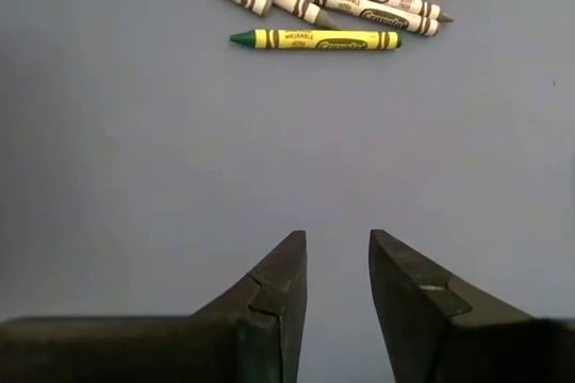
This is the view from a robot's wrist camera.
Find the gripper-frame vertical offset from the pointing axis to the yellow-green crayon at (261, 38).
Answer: 0.065 m up.
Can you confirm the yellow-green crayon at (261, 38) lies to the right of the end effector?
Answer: No.
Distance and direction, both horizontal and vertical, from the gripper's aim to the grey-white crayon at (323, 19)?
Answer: 0.003 m left / 0.075 m up.
